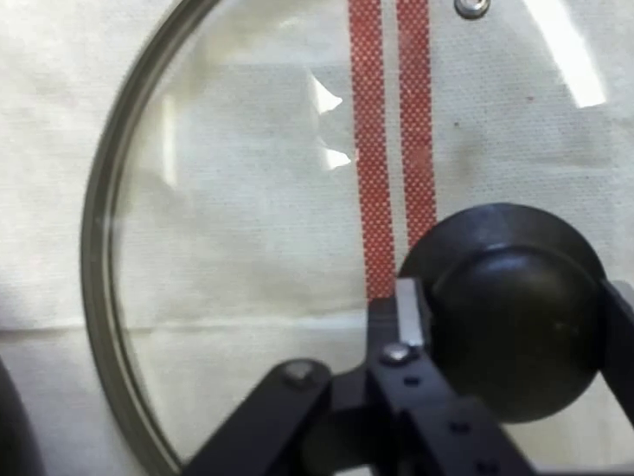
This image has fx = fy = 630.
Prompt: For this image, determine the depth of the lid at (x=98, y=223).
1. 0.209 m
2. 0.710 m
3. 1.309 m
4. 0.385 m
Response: 1.

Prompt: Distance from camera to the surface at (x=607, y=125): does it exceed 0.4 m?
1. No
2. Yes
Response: 1.

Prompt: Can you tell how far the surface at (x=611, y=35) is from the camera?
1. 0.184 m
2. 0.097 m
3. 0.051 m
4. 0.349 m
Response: 1.

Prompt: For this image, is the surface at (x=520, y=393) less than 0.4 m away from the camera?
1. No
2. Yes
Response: 2.

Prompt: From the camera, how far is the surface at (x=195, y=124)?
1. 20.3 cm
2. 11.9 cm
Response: 1.

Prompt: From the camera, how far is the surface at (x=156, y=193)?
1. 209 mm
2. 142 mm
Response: 1.

